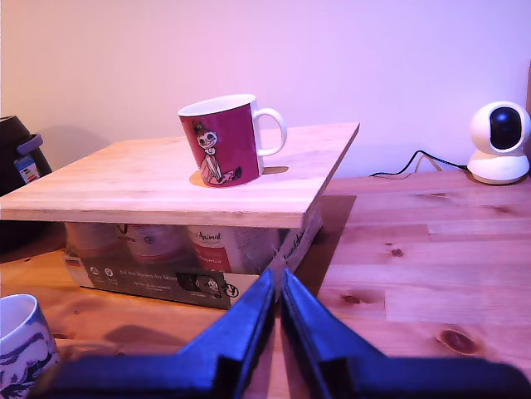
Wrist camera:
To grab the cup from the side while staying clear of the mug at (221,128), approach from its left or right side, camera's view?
Left.

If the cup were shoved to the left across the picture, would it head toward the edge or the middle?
The edge.

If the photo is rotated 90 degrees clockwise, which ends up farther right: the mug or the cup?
The mug.

